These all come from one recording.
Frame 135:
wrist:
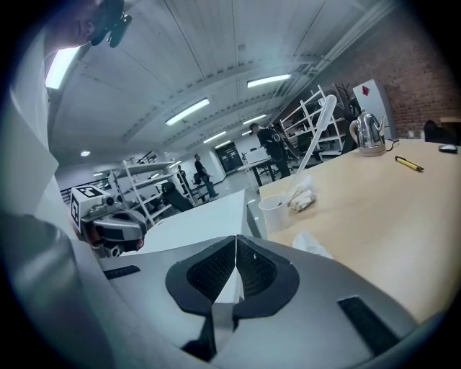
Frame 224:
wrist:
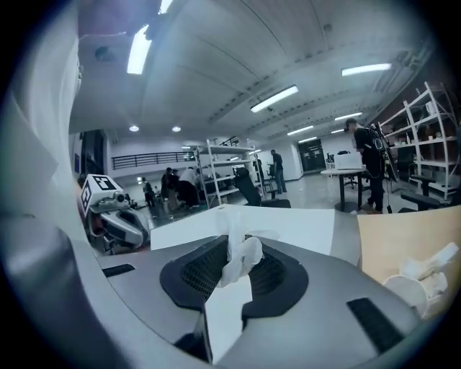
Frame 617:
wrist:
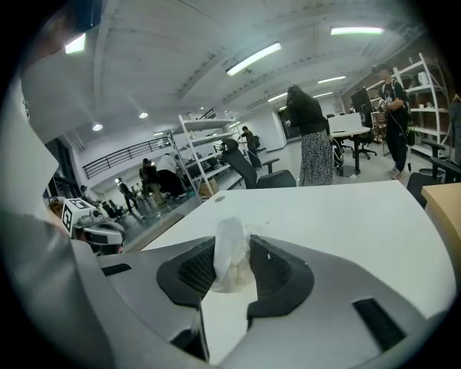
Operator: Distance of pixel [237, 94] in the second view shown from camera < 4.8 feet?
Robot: no
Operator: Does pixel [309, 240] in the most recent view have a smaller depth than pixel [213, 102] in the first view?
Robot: yes
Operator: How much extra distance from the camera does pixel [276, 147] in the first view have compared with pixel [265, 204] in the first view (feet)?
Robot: 5.3
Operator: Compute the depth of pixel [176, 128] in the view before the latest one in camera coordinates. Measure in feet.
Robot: 10.3
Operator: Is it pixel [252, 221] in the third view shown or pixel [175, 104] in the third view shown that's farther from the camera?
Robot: pixel [175, 104] in the third view shown
